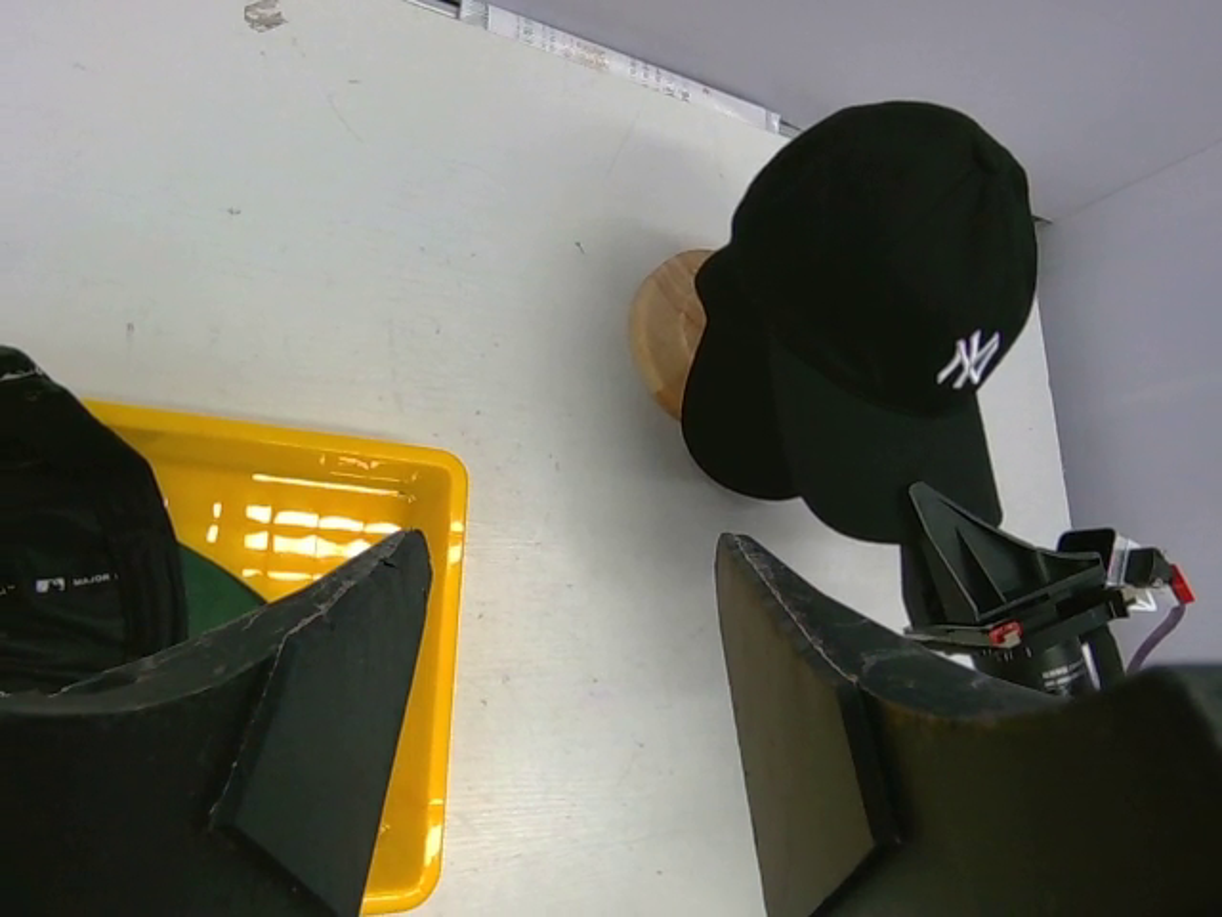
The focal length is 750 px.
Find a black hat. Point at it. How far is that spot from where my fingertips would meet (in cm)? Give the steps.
Where the fingertips would meet: at (569, 550), depth ≈ 14.9 cm
Black hat: at (867, 295), depth ≈ 40.0 cm
Ahead = object depth - fingertip depth = 40.0 - 14.9 = 25.1 cm
Right of the fingertips ≈ 15.1 cm
Down from the fingertips ≈ -10.8 cm
Total distance = sqrt(ahead^2 + right^2 + down^2) = sqrt(25.1^2 + 15.1^2 + (-10.8)^2) = 31.2 cm
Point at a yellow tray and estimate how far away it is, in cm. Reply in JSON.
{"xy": [277, 505], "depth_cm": 45.2}
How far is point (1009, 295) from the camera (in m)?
0.409
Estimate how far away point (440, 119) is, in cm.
55.8
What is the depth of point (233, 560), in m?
0.436
